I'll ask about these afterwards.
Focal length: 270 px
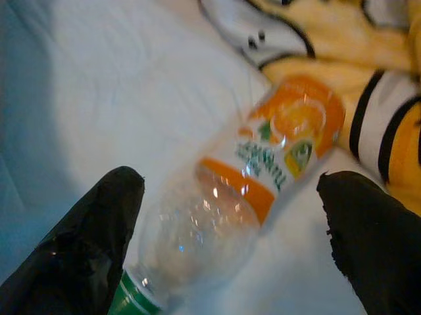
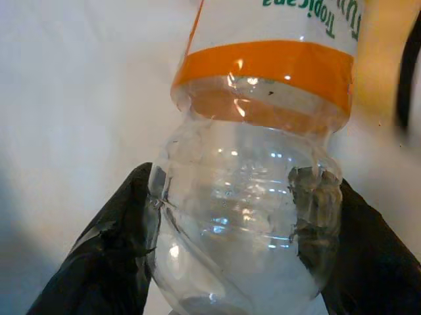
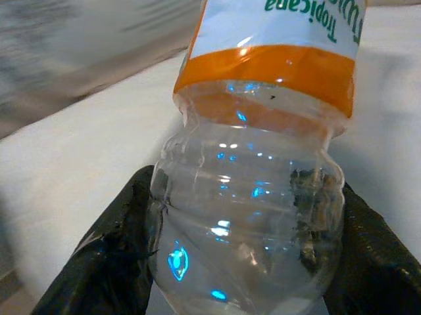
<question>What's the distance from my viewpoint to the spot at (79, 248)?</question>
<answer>around 6.2 cm</answer>
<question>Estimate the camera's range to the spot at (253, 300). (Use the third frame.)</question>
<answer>around 6.5 cm</answer>
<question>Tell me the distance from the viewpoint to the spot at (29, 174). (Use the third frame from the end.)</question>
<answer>around 20.4 cm</answer>
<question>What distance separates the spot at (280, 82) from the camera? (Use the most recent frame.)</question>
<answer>around 6.4 cm</answer>
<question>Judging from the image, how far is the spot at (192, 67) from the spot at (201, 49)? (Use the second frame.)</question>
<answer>around 0.6 cm</answer>
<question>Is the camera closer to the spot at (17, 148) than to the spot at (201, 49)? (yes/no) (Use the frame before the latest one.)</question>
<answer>no</answer>
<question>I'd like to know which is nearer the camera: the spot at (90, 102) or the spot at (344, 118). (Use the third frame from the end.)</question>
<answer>the spot at (344, 118)</answer>
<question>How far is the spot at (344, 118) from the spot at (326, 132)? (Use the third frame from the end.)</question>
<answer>around 2.7 cm</answer>
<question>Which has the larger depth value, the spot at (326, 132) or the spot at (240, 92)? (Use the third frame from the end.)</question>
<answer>the spot at (240, 92)</answer>
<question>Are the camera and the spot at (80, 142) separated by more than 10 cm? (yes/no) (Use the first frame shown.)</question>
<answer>yes</answer>
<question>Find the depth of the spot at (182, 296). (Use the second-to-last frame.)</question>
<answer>around 7.0 cm</answer>
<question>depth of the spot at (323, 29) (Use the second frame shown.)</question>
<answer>around 6.9 cm</answer>
